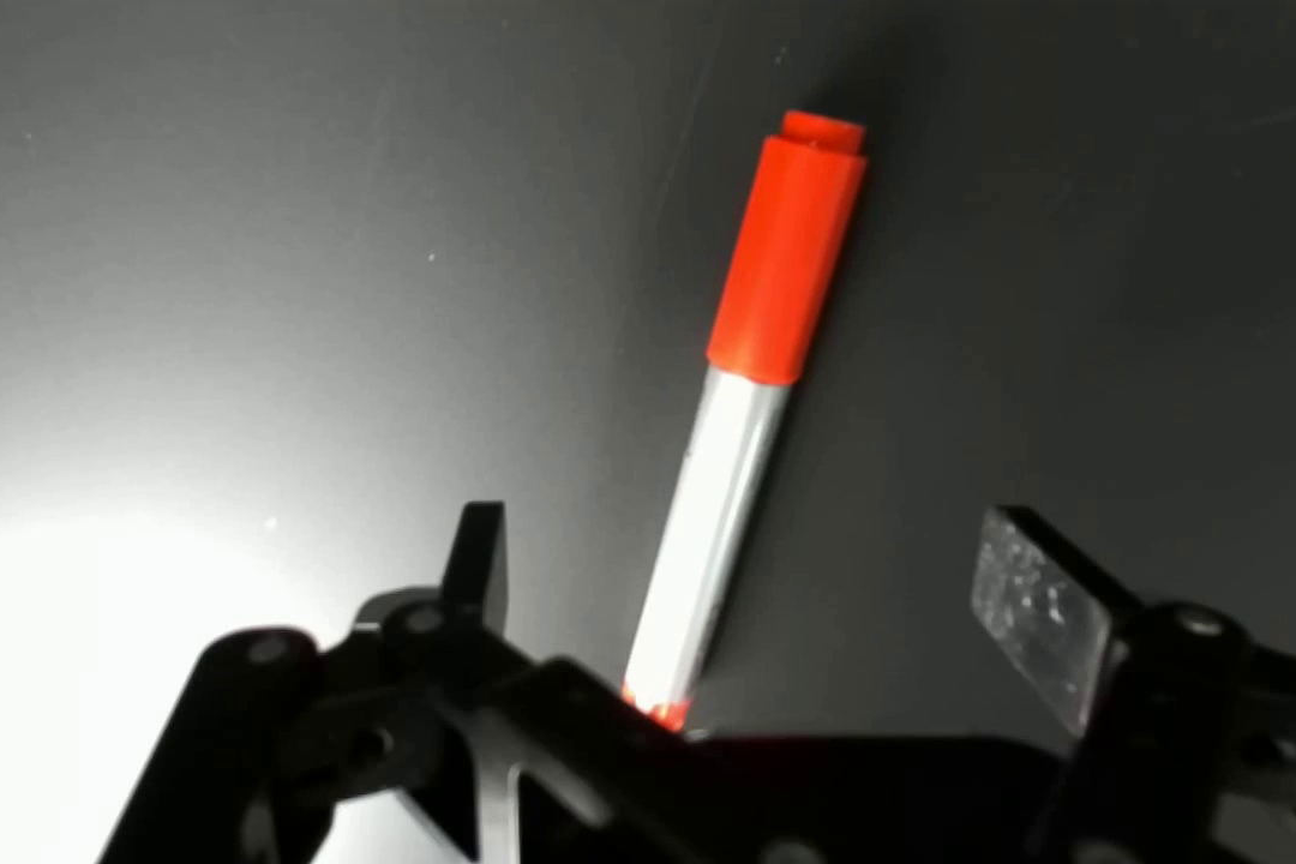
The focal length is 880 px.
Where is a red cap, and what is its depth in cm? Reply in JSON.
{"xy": [810, 157], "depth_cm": 15.2}
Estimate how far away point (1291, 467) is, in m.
0.189
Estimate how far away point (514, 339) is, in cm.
18.8
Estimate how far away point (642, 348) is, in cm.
18.7
